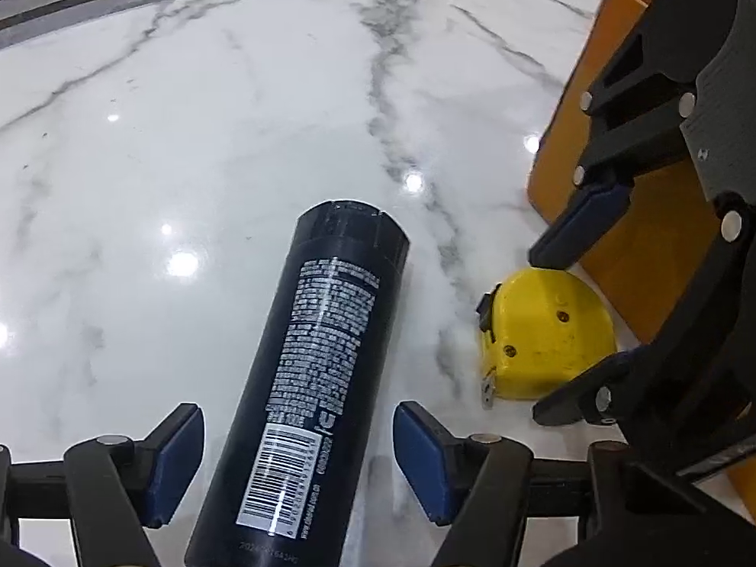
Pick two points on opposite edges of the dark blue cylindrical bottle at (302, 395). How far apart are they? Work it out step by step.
Actual span ≈ 3.9 cm
Edges: (248, 377), (371, 418)
Span in the image = sqrt((371 - 248)^2 + (418 - 377)^2) = 130 px
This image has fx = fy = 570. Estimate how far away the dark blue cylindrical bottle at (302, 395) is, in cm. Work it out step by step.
Depth = focal length * actual span / span in the image = 570 * 3.9 / 130 = 17.1 cm
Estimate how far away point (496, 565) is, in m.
0.06
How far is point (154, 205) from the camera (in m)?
0.24
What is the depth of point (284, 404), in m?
0.16
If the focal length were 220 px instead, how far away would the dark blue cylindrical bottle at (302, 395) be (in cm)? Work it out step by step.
Depth = focal length * actual span / span in the image = 220 * 3.9 / 130 = 6.6 cm
